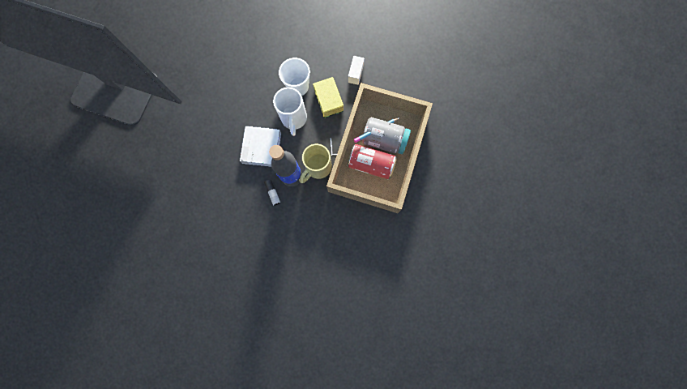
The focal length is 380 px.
Prompt: How far does the camera sit from the bottle at pixel <285, 166> (inches)? Leave out the unit.
Response: 35.1

Prompt: What distance is point <317, 171> from the camera at (inches)? Leave out the unit.
Response: 38.3

Prompt: Work out how far the mug at pixel <316, 161> is from the camera's viewpoint. In inches, please. Leave out the unit.
Response: 41.7

Prompt: Determine whether the monitor at pixel <85, 56> or the cup at pixel <295, 74> is closer to the camera.
Response: monitor

Prompt: Estimate depth: point <337, 177>. In inches, please. Leave out the unit.
Response: 41.4

Prompt: Camera-to-point <398, 181> range (inches)? Leave out the unit.
Response: 41.2

